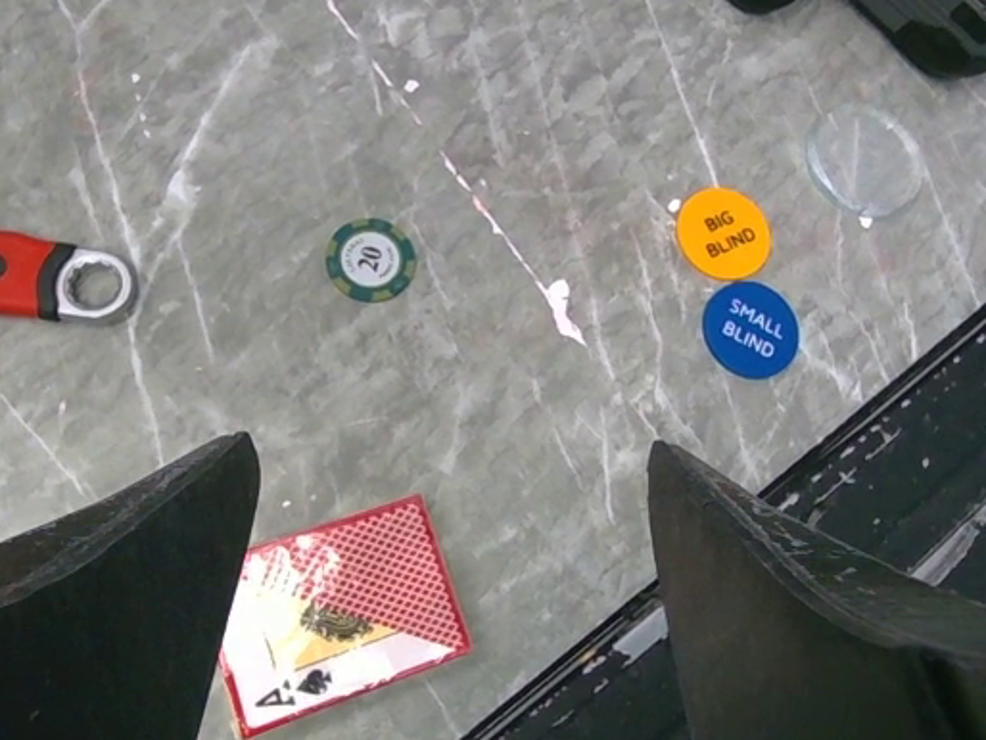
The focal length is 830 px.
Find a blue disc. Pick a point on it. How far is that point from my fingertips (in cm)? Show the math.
Where the fingertips would meet: pixel (449, 459), depth ≈ 14.9 cm
Blue disc: pixel (749, 328), depth ≈ 39.8 cm
Ahead = object depth - fingertip depth = 39.8 - 14.9 = 24.9 cm
Right of the fingertips ≈ 13.4 cm
Down from the fingertips ≈ -3.3 cm
Straight-line distance = √(ahead² + right² + down²) = √(24.9² + 13.4² + (-3.3)²) = 28.5 cm
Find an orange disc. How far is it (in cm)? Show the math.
Location: (724, 232)
Opposite edges: (701, 189), (744, 277)
Apparent size = √((744 - 701)² + (277 - 189)²) = 98 px
True size ≈ 4.9 cm
Depth = focal length · true size / apparent size = 830 · 4.9 / 98 = 41.5 cm
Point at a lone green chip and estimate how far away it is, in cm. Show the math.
Location: (371, 259)
Opposite edges: (325, 260), (415, 260)
Apparent size = 415 - 325 = 90 px
True size ≈ 4.1 cm
Depth = focal length · true size / apparent size = 830 · 4.1 / 90 = 37.8 cm
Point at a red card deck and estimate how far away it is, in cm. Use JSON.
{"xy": [344, 633], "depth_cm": 31.3}
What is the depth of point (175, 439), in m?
0.34
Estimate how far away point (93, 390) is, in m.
0.34
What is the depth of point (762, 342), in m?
0.40
